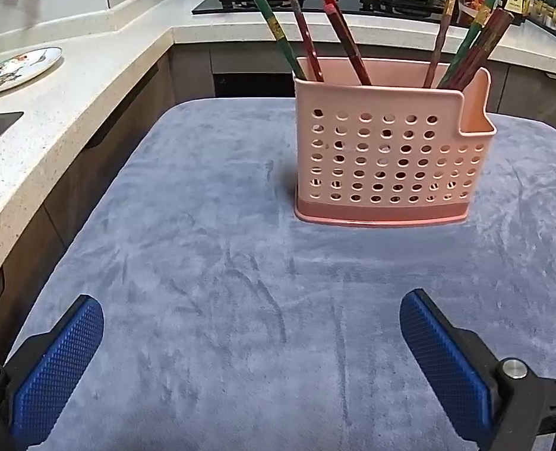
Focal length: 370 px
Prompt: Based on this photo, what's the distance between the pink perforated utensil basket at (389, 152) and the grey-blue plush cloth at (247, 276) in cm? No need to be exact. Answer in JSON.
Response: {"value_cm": 16}

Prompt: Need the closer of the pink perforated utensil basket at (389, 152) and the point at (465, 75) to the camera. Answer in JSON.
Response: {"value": "point at (465, 75)"}

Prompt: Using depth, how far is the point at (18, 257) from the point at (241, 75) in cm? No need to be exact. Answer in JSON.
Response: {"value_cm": 61}

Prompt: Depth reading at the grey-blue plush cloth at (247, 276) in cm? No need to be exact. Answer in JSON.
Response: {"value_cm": 31}

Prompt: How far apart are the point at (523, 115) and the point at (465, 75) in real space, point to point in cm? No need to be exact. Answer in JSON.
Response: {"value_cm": 75}

